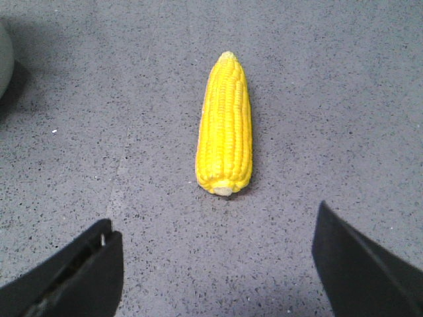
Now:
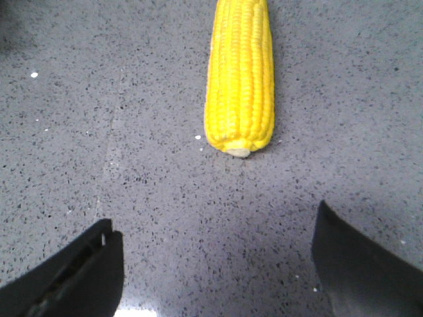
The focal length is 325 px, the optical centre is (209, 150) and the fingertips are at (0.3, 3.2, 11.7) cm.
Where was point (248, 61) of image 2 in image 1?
[231, 121]
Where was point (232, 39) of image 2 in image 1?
[219, 105]
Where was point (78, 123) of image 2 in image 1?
[89, 170]
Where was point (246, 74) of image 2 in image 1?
[230, 130]
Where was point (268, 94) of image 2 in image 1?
[246, 145]
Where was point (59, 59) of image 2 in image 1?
[76, 119]
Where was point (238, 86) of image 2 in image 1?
[223, 138]
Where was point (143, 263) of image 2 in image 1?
[137, 288]
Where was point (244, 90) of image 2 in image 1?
[228, 141]
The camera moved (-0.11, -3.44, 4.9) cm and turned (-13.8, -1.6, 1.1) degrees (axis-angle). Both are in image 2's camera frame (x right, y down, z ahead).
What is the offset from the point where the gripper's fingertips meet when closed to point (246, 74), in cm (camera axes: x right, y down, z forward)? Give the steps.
Same point in image 1: (230, 130)
Lens distortion: small
Corrected for the turn = (230, 130) rotated by (13.8, 1.6, -1.1) degrees = (239, 48)
Parallax in y = 48 - 74 = -26 px
Pixels from centre = 48 - 150 = -102 px
Depth = (focal length * move down - pixels from centre * move ahead) / parallax = (325 * (-3.44) - (-102) * 4.9) / (-26) = (-1118 - (-499.8)) / (-26) = -618.2 / (-26) = 23.8 cm
Right of the camera = (x - centre x) * depth / focal length = (246 - 209) * 23.8 / 325 = 2.7 cm
Down from the camera = (y - centre y) * depth / focal length = (74 - 150) * 23.8 / 325 = -5.6 cm
Offset = (right, down, depth) - fingertips = (2.7, -5.6, 23.8) - (0.3, 3.2, 11.7) = (2.4, -8.8, 12.1) cm
Is that point where the fingertips would close? no
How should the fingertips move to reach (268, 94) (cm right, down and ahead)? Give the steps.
Same point in image 1: (246, 145)
Lens distortion: small
Corrected for the turn = (246, 145) rotated by (13.8, 1.6, -1.1) degrees = (256, 64)
Parallax in y = 64 - 94 = -30 px
Pixels from centre = 64 - 150 = -86 px
Depth = (focal length * move down - pixels from centre * move ahead) / parallax = (325 * (-3.44) - (-86) * 4.9) / (-30) = (-1118 - (-421.4)) / (-30) = -696.6 / (-30) = 23.2 cm
Right of the camera = (x - centre x) * depth / focal length = (268 - 209) * 23.2 / 325 = 4.2 cm
Down from the camera = (y - centre y) * depth / focal length = (94 - 150) * 23.2 / 325 = -4.0 cm
Offset = (right, down, depth) - fingertips = (4.2, -4.0, 23.2) - (0.3, 3.2, 11.7) = (3.9, -7.2, 11.5) cm
Is that point where the fingertips would close? no
